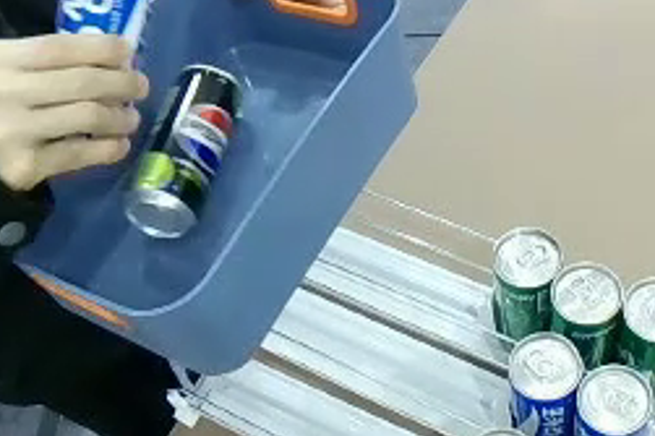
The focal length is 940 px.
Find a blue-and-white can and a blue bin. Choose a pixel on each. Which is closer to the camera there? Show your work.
Blue-and-white can: pixel (617, 403), depth ≈ 62.0 cm
Blue bin: pixel (217, 304), depth ≈ 52.0 cm
Compare the depths: 52.0 < 62.0
Answer: blue bin
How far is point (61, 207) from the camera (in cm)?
60.9
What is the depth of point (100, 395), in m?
0.91
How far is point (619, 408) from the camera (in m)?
0.62
